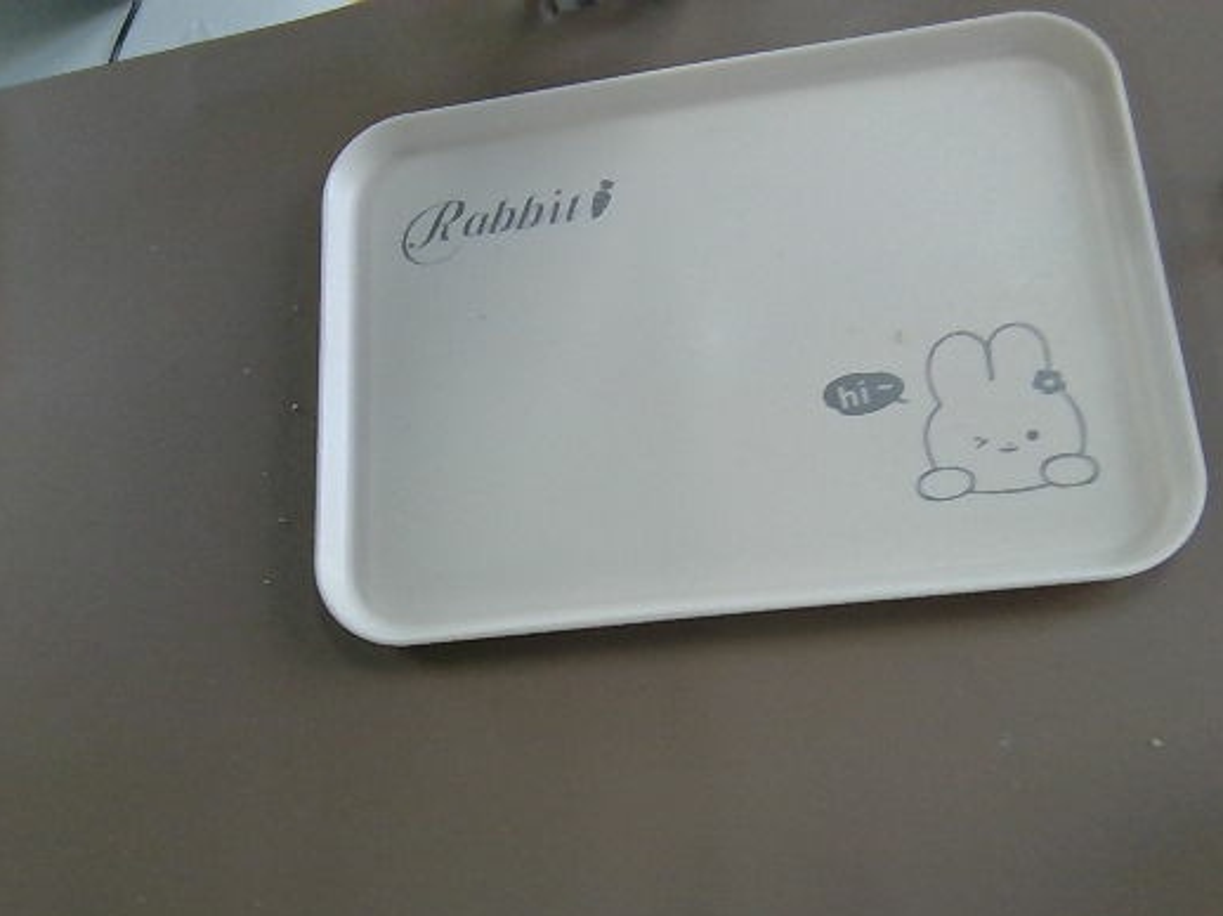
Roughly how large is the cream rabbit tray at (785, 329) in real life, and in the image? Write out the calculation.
Real size ≈ 31.0 cm
Opposite edges: (322, 364), (1166, 287)
Size in pixels = √((1166 - 322)² + (364 - 287)²) = 848 px
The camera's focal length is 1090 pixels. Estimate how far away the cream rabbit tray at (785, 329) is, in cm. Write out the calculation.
Depth = focal length × real size / size in pixels = 1090 × 31.0 / 848 = 39.8 cm
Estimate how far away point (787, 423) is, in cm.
39.7
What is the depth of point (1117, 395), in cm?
38.0
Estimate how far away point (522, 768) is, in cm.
38.2
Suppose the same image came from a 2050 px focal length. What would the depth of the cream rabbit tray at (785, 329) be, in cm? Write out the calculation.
Depth = focal length × real size / size in pixels = 2050 × 31.0 / 848 = 74.9 cm
